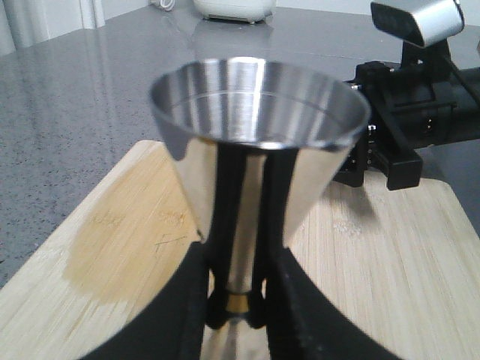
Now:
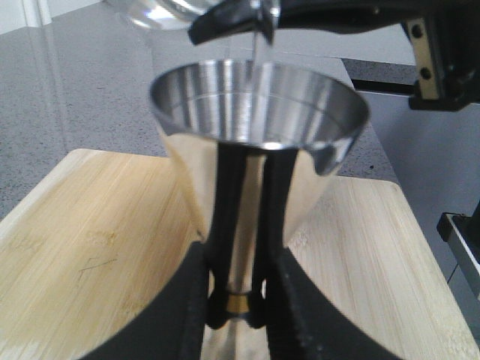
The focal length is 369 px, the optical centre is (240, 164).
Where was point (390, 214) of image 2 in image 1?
[441, 211]
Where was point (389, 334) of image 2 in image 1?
[444, 317]
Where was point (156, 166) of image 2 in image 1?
hidden
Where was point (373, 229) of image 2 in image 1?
[424, 223]
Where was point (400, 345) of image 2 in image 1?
[455, 327]
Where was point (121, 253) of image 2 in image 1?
[190, 232]
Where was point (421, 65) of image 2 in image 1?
moved
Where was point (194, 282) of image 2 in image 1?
on the gripper
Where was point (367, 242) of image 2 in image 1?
[420, 235]
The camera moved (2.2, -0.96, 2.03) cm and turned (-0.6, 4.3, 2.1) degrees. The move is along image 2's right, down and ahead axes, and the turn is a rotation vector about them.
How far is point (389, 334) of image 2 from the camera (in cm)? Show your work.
In image 1: (444, 317)
Lens distortion: small
Without the rotation = (444, 317) rotated by (0.6, -4.3, -2.1) degrees = (414, 300)
Parallax in y = 300 − 334 = -34 px
Pixels from centre = 300 − 164 = 136 px
Depth = (focal length × move down − pixels from centre × move ahead) ÷ parallax = (369 × (-0.96) − 136 × 2.03) ÷ (-34) = (-354.24 − 276.08) ÷ (-34) = -630.32 ÷ (-34) = 18.5 cm
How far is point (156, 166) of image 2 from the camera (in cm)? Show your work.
In image 1: hidden, so can't triangulate
Depth by eye ≈ 30.8 cm
